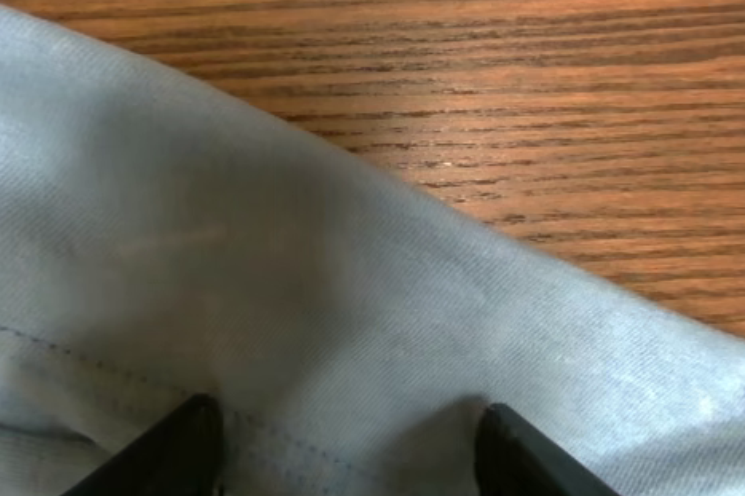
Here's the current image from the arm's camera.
Query: Figure out whether the sky-blue T-shirt at x=82, y=273 lies left or right of the hand.
Result: Measured against the claw, the sky-blue T-shirt at x=82, y=273 lies left.
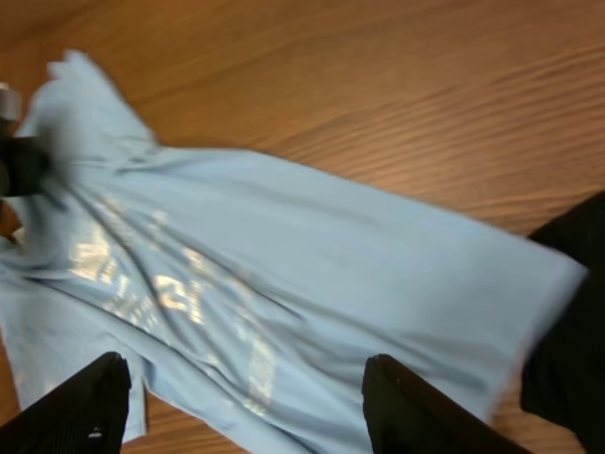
Query: Figure out whether the shirt at x=286, y=251 lies left or right of the hand.
Result: Measured against the claw, the shirt at x=286, y=251 lies right.
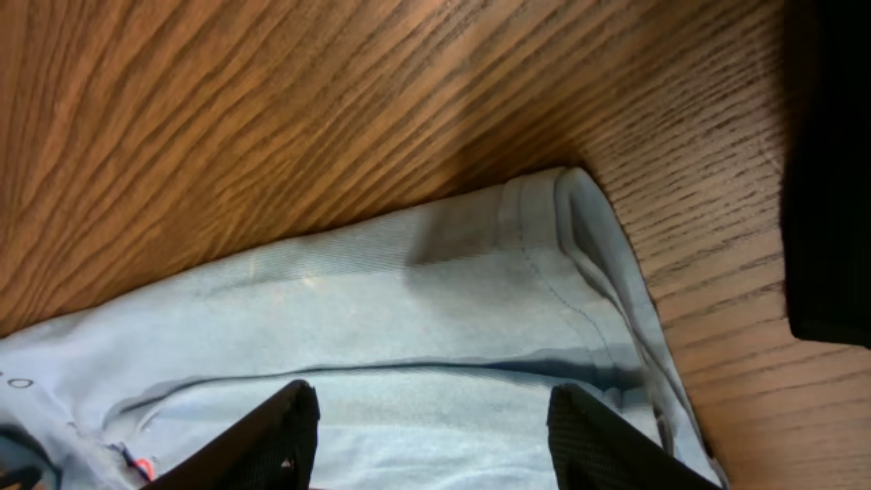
Query: Figure out whether the hem at x=572, y=232 lies left or right of the hand.
Result: Measured against the claw, the hem at x=572, y=232 lies right.
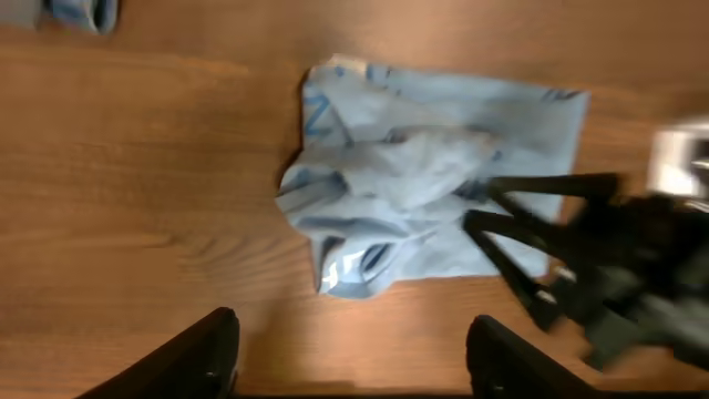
Query: Figure out whether the shirt at x=421, y=178 lies left or right of the hand.
Result: Measured against the claw, the shirt at x=421, y=178 lies right.
